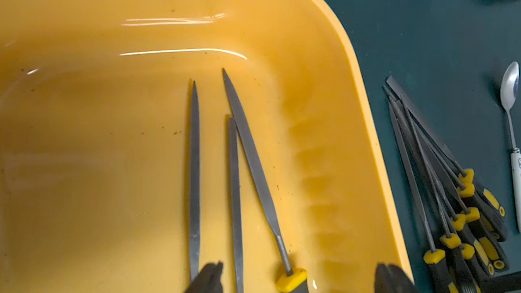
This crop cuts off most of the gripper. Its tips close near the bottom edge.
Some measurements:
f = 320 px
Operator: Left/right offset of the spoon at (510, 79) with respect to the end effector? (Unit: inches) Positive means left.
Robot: -9.3
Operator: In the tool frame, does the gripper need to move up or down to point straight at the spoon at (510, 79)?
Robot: down
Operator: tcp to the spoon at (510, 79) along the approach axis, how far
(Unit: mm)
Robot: 276
